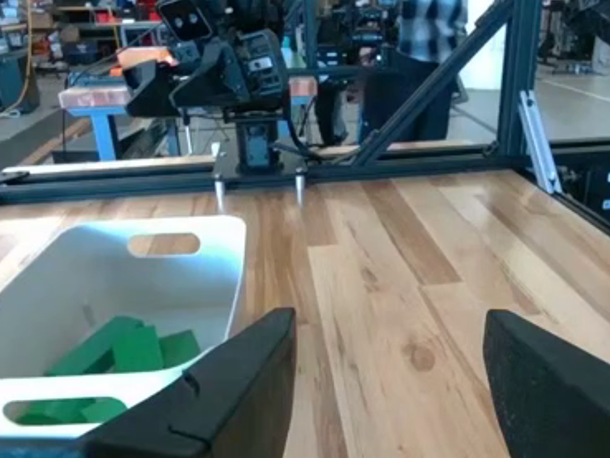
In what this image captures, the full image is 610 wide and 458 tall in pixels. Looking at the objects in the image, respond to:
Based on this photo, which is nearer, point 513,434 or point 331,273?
point 513,434

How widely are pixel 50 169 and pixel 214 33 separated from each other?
44.4 cm

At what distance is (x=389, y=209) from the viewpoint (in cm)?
64.4

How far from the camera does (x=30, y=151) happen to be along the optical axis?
390.2cm

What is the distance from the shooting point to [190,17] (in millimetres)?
505

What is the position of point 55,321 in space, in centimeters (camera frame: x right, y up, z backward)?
(-17.7, -6.6, -39.5)

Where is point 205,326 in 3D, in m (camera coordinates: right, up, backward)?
(-0.077, -0.077, -0.430)

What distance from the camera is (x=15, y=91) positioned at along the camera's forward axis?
432.6cm

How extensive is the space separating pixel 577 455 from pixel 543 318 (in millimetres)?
376

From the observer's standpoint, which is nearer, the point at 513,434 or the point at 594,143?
the point at 513,434

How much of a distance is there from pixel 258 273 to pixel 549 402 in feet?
1.462

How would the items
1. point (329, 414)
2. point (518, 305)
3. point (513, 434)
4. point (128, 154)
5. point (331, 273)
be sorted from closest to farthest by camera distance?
point (513, 434), point (329, 414), point (518, 305), point (331, 273), point (128, 154)

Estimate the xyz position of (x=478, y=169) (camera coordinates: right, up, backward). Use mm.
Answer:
(252, 86, -758)

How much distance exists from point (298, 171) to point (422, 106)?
0.193 m

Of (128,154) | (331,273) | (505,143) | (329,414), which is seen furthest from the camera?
(128,154)

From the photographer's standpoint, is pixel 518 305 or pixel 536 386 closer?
pixel 536 386

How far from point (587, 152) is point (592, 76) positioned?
3.885m

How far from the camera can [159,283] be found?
0.449 m

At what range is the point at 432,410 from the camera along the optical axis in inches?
12.93

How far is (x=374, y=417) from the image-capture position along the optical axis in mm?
328

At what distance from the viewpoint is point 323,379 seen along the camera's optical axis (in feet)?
1.200

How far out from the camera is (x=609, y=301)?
1.397 ft

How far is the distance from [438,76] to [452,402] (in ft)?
1.658
